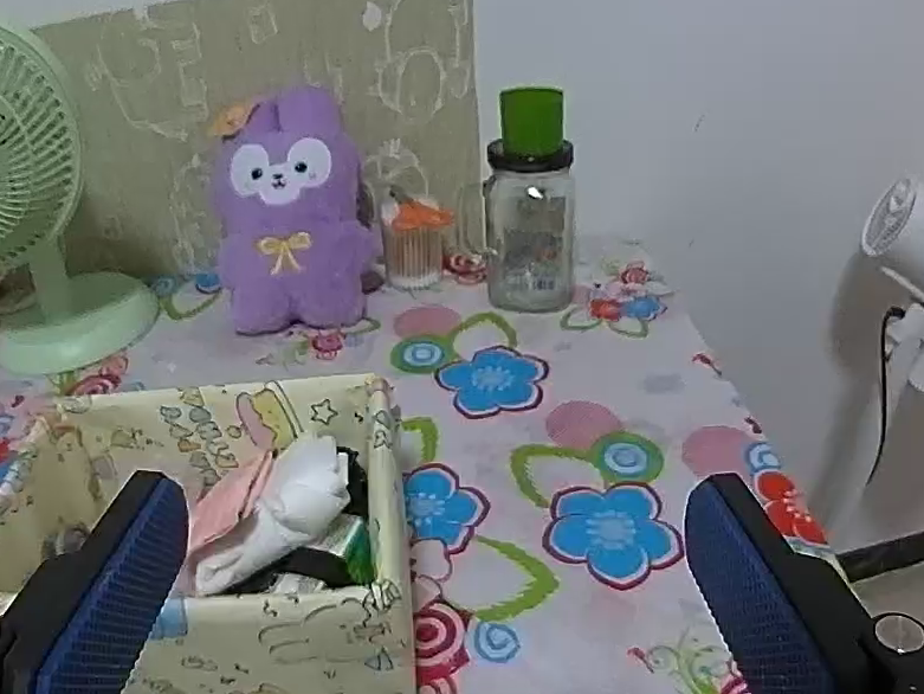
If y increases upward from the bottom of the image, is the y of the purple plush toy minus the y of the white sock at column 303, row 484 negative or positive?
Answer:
positive
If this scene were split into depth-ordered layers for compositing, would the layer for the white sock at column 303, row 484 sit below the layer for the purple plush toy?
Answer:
no
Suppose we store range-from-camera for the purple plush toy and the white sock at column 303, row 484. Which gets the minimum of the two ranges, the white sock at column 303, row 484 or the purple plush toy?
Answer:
the white sock
